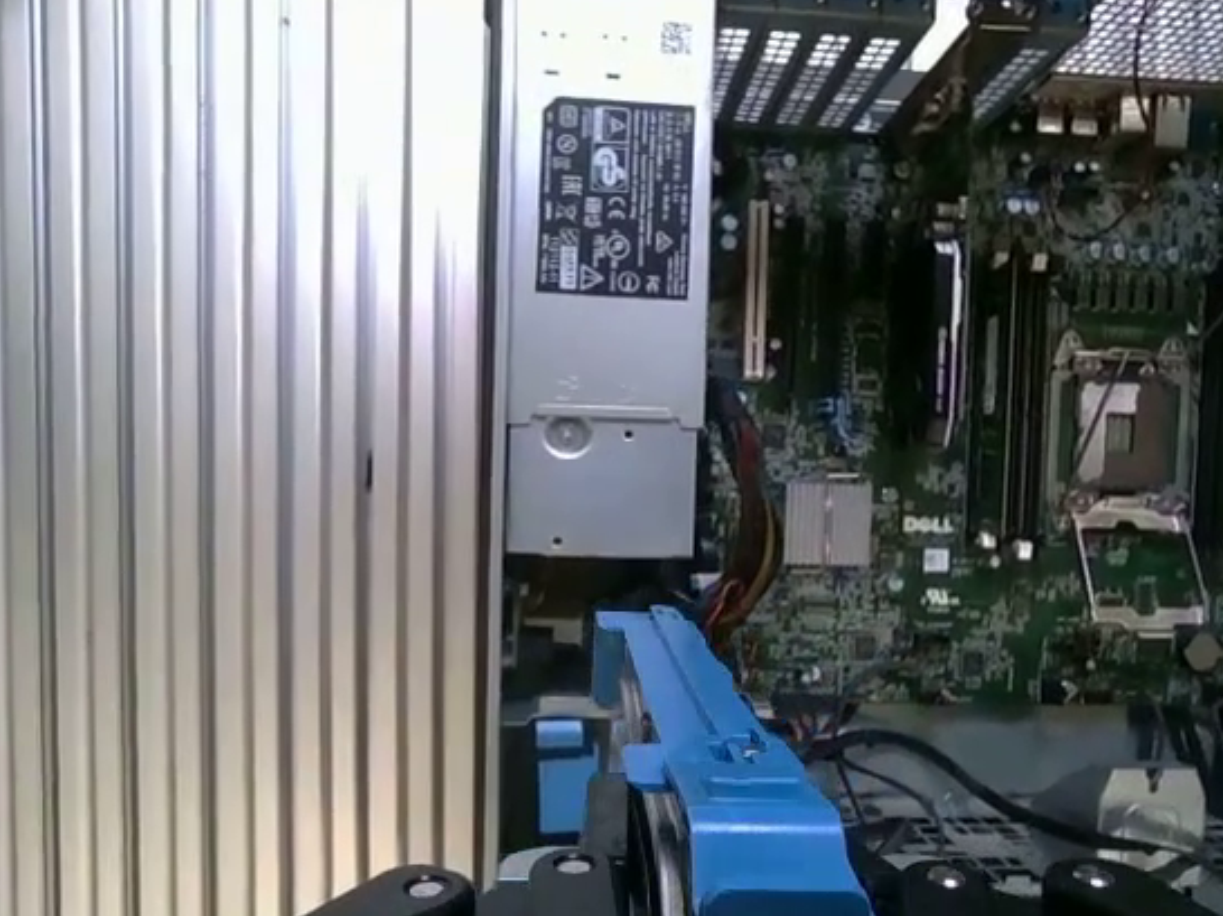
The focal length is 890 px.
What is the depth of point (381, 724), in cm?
47.2
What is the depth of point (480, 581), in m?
0.302
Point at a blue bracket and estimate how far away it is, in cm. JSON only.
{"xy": [771, 872], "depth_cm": 10.2}
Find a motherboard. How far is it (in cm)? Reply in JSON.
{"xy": [1011, 386], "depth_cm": 45.3}
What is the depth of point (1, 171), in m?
0.452
